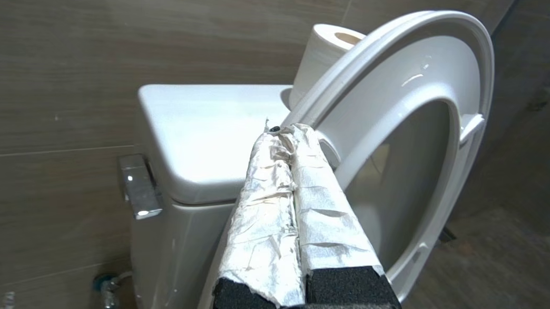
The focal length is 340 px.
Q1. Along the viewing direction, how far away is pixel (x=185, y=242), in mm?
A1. 342mm

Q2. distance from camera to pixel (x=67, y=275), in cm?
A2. 66.2cm

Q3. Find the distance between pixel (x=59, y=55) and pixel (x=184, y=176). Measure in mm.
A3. 263mm

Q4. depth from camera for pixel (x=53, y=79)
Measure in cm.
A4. 42.8cm

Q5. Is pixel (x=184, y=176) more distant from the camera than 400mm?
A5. No

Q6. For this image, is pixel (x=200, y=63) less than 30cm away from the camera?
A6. No

